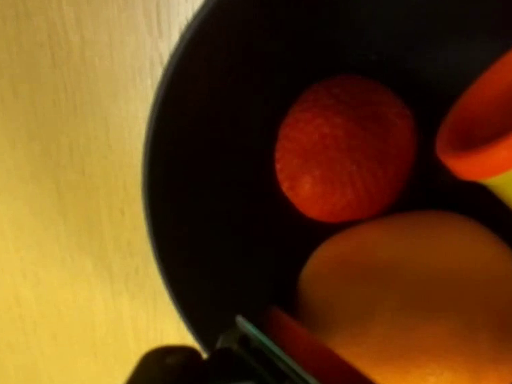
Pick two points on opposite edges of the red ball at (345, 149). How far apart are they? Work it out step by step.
Real span ~ 4.5 cm
Edge pixels: (331, 222), (360, 76)
Span in the image = sqrt((360 - 331)**2 + (222 - 76)**2) = 149 px
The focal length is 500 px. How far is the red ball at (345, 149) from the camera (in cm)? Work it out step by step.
Distance = focal length * real span / span in the image = 500 * 4.5 / 149 = 15.1 cm
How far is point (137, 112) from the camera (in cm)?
19.7
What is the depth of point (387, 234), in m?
0.146
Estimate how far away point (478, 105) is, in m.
0.142
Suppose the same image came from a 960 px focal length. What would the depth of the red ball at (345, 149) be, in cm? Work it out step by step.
Distance = focal length * real span / span in the image = 960 * 4.5 / 149 = 29.0 cm
